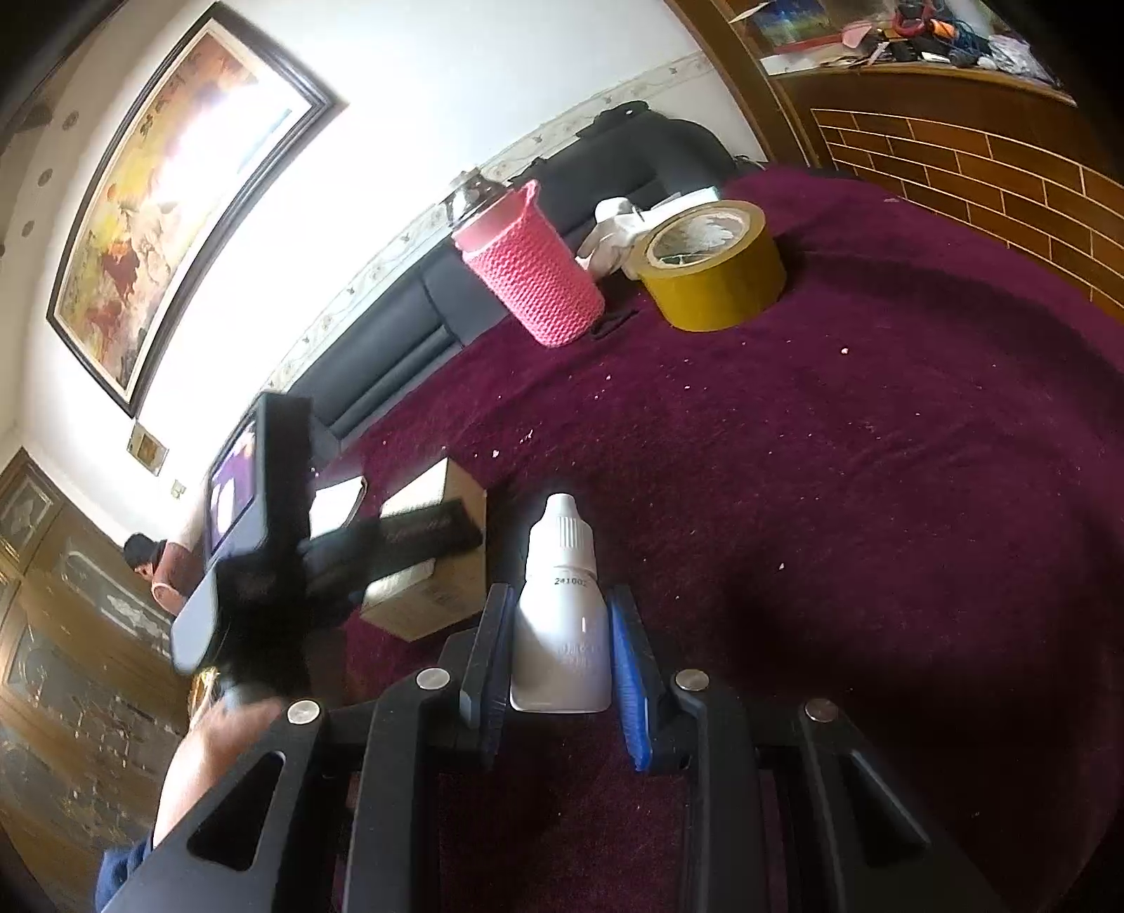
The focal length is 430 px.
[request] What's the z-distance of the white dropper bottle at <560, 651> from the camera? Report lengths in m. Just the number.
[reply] 0.100
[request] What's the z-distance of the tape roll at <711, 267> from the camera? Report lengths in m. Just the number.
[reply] 0.236
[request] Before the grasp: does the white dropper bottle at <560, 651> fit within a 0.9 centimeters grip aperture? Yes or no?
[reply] No
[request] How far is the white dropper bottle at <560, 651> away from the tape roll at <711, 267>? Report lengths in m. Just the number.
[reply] 0.244
